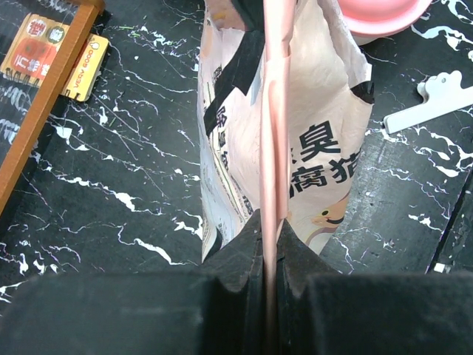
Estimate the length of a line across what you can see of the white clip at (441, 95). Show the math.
Physical size ≈ 4.4 cm
Edges: (435, 76), (448, 113)
Apparent size = sqrt((448 - 435)^2 + (113 - 76)^2) = 39 px
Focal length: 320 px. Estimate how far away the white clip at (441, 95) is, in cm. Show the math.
Depth = focal length * physical size / apparent size = 320 * 4.4 / 39 = 36.1 cm
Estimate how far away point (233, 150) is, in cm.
16.2
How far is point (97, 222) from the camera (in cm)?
36.3
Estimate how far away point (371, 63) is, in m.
0.378
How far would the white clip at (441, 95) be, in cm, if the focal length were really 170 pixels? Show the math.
Depth = focal length * physical size / apparent size = 170 * 4.4 / 39 = 19.2 cm
